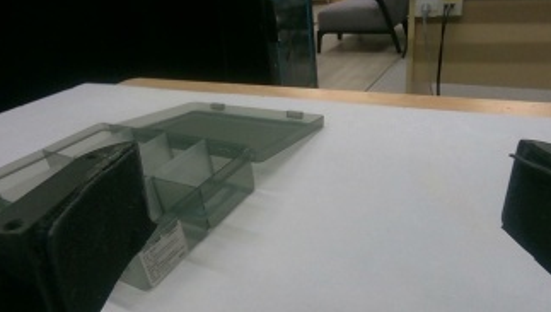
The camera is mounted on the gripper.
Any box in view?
yes
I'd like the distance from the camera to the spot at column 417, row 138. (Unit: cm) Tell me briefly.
Depth: 36 cm.
